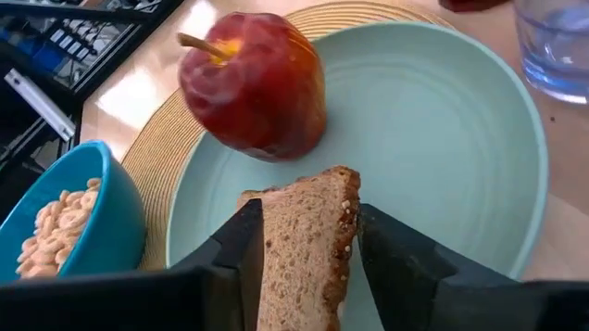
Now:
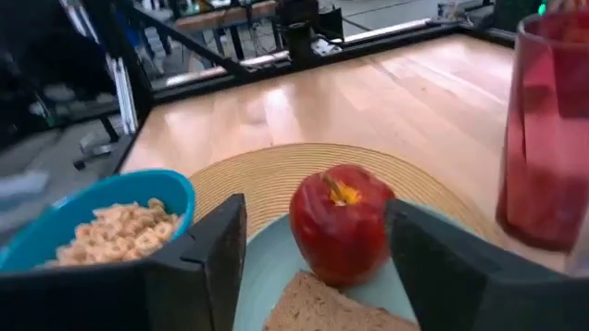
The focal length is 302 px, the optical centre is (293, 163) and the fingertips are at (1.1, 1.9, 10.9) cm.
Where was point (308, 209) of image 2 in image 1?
[192, 88]
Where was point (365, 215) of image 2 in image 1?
[252, 57]
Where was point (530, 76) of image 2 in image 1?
out of view
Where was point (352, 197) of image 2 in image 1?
[236, 49]
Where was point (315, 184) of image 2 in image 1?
[189, 58]
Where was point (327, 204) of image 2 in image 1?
[211, 72]
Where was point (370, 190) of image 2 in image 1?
[250, 27]
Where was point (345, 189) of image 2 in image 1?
[225, 45]
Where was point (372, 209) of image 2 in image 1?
[258, 46]
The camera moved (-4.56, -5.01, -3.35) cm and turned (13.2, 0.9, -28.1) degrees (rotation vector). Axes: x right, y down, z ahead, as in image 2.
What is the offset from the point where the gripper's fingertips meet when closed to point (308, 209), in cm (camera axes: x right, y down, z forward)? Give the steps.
In image 1: (192, 88)
Lens distortion: small
Corrected for the turn = (192, 88) rotated by (-13.2, -0.9, 28.1) degrees = (221, 118)
Disparity in y = 118 - 209 = -91 px
Pixels from centre = 118 - 163 = -45 px
Depth = (focal length * move down - pixels from centre * move ahead) / disparity = (302 * (-5.01) - (-45) * (-3.35)) / (-91) = (-1513.02 - 150.75) / (-91) = -1663.77 / (-91) = 18.3 cm
Right of the camera = (x - centre x) * depth / focal length = (308 - 293) * 18.3 / 302 = 0.9 cm
Down from the camera = (y - centre y) * depth / focal length = (209 - 163) * 18.3 / 302 = 2.8 cm
From the fingertips = (right, down, depth) - fingertips = (0.9, 2.8, 18.3) - (1.1, 1.9, 10.9) = (-0.2, 0.9, 7.4) cm
Would closing now pinch that exact spot? no
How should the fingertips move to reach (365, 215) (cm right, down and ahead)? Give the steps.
In image 1: (252, 57)
Lens distortion: small
Corrected for the turn = (252, 57) rotated by (-13.2, -0.9, 28.1) degrees = (285, 121)
Disparity in y = 121 - 215 = -94 px
Pixels from centre = 121 - 163 = -42 px
Depth = (focal length * move down - pixels from centre * move ahead) / disparity = (302 * (-5.01) - (-42) * (-3.35)) / (-94) = (-1513.02 - 140.7) / (-94) = -1653.72 / (-94) = 17.6 cm
Right of the camera = (x - centre x) * depth / focal length = (365 - 293) * 17.6 / 302 = 4.2 cm
Down from the camera = (y - centre y) * depth / focal length = (215 - 163) * 17.6 / 302 = 3.0 cm
From the fingertips = (right, down, depth) - fingertips = (4.2, 3.0, 17.6) - (1.1, 1.9, 10.9) = (3.1, 1.1, 6.7) cm
Would closing now pinch that exact spot? no
